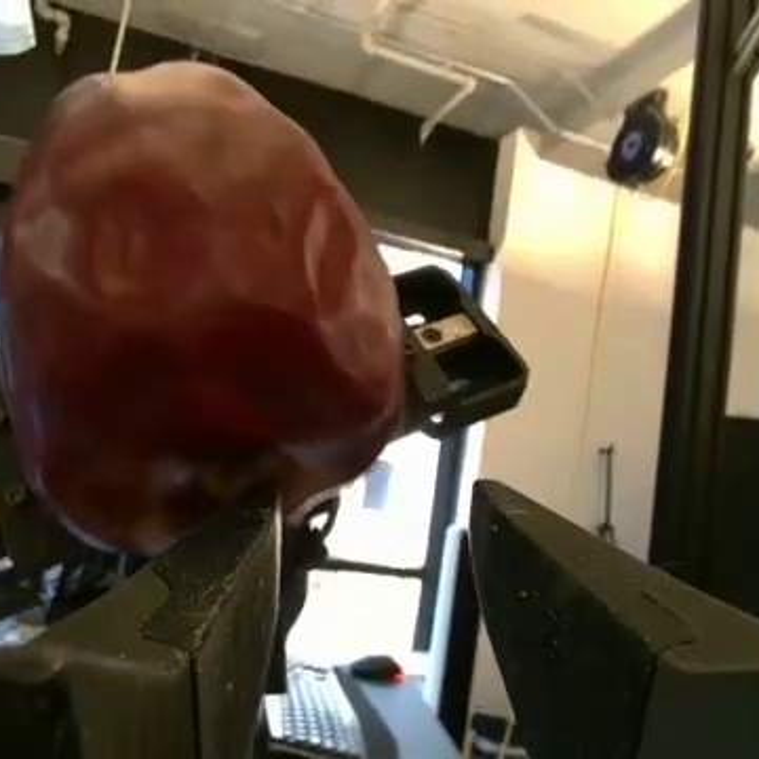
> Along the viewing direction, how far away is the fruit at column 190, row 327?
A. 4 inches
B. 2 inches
A
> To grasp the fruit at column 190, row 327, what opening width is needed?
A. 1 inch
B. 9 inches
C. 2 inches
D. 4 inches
C
